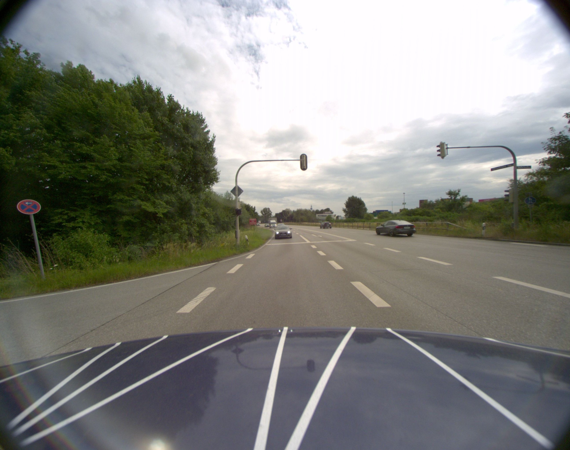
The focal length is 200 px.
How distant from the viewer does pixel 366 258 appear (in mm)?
8817

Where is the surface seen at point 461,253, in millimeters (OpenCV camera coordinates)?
(7856, 1191, 8973)

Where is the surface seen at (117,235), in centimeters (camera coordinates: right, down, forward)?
(-780, 40, 928)

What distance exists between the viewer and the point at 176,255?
9.50m

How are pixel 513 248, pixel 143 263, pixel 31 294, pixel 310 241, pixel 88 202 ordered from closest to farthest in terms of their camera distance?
1. pixel 31 294
2. pixel 143 263
3. pixel 88 202
4. pixel 513 248
5. pixel 310 241

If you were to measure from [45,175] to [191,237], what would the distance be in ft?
27.0

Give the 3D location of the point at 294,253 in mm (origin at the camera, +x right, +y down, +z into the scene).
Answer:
(460, 1459, 11090)

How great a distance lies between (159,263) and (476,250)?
14.5 m

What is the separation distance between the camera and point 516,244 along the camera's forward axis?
11020 millimetres

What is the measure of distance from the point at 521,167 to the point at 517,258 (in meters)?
8.62

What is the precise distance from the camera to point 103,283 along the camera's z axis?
19.9ft

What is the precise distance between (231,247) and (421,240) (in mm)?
13456

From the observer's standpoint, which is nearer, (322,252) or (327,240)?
(322,252)

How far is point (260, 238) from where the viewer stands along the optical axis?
21.1 m

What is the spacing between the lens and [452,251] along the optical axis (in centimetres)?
968

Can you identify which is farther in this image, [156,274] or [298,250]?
[298,250]

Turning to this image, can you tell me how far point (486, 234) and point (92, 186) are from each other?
22.6 meters

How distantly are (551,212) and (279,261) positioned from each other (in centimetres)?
2343

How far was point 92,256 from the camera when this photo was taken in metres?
7.23

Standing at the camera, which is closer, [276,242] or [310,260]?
[310,260]

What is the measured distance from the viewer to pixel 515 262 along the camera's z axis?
7.05 meters

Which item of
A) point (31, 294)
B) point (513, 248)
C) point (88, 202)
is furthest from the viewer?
point (513, 248)

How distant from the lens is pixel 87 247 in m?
7.10
